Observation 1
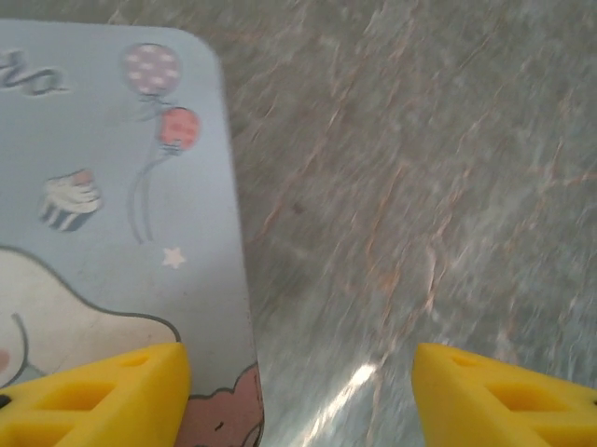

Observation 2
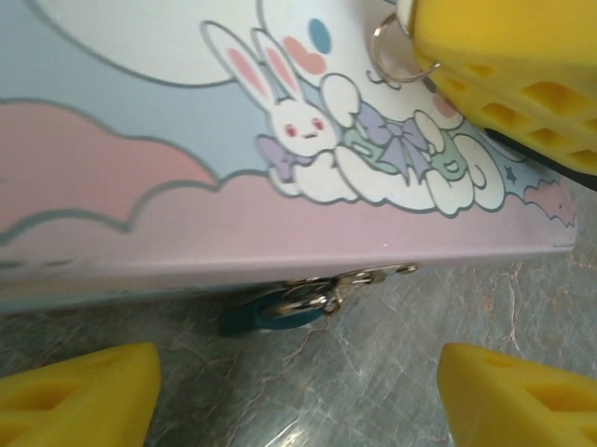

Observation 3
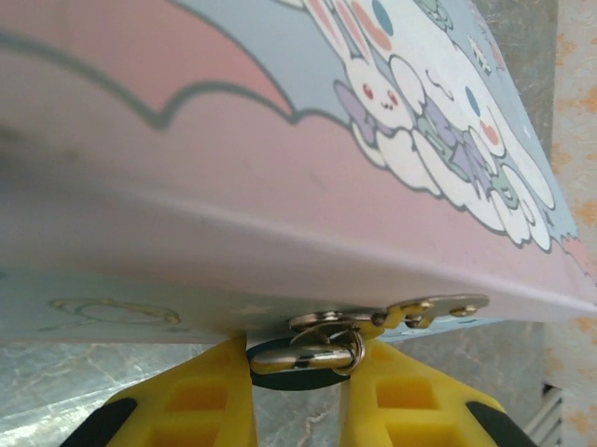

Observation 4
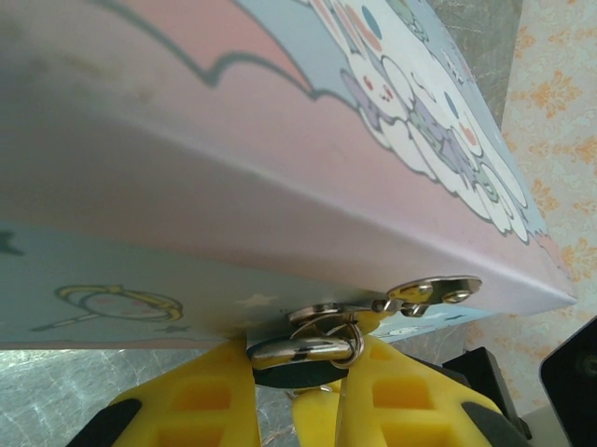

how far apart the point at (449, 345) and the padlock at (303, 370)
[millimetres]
~450 mm
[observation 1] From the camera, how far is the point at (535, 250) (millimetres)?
~225 mm
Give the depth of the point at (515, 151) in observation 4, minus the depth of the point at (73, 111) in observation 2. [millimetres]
473 mm
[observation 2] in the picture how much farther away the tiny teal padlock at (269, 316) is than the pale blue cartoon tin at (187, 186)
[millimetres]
~49 mm
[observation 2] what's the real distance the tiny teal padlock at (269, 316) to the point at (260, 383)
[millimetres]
~40 mm
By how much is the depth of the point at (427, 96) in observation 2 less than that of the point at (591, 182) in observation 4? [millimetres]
368 mm
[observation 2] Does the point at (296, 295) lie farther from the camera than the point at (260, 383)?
No
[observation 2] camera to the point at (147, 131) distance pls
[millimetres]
~47 mm
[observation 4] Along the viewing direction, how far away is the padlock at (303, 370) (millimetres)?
~78 mm
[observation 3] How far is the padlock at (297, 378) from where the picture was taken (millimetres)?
~83 mm
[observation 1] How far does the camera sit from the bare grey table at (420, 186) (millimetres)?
~212 mm
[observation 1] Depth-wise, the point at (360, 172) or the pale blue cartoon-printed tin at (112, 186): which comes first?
The pale blue cartoon-printed tin at (112, 186)
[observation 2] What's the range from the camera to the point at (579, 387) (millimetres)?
~68 mm
